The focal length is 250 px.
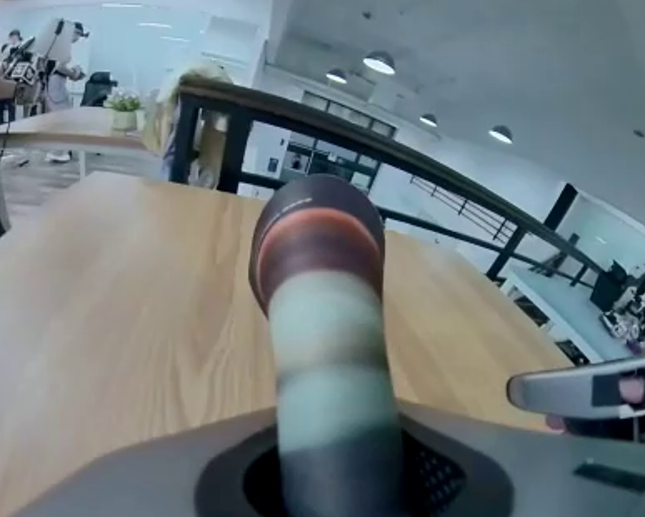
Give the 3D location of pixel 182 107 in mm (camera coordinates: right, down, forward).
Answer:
(-375, -402, 573)

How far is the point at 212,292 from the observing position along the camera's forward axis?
314mm

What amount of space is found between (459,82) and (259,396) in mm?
6290

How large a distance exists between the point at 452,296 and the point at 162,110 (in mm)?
909

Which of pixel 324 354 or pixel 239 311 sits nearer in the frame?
pixel 324 354

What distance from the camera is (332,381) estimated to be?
75mm

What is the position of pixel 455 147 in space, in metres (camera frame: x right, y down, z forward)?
(3.802, -3.264, 6.376)

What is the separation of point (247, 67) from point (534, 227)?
5.282 m

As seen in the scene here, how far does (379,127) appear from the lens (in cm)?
692.8

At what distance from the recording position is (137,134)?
86.3cm

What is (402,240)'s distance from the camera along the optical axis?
0.758 m

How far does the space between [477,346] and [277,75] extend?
7.410 m

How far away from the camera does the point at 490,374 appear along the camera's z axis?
1.102 ft

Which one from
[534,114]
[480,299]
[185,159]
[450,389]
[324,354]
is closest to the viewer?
[324,354]

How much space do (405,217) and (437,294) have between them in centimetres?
47.4

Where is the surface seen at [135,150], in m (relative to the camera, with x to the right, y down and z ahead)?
(-0.723, -0.419, 0.818)

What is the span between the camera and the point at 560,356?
457 mm

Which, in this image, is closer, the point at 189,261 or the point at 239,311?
the point at 239,311

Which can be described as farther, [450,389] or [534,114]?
[534,114]

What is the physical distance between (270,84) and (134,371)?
747.3cm

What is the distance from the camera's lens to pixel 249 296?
13.06 inches

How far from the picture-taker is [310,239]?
104 mm

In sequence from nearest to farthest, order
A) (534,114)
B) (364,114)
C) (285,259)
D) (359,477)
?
(359,477), (285,259), (534,114), (364,114)
